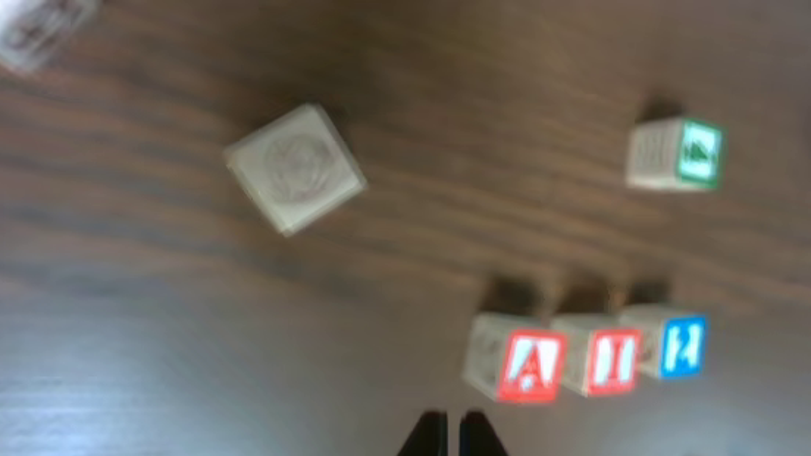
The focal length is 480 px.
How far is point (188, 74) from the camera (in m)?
0.158
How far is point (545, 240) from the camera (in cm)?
23.0
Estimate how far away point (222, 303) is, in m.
0.171
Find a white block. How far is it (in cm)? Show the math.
Pixel: (513, 365)
Opposite edges: (468, 351), (562, 368)
Size in the image = √((562 - 468)² + (368 - 351)²) = 96 px
Actual size ≈ 4.2 cm
Depth = focal length × actual size / size in the image = 480 × 4.2 / 96 = 21.0 cm
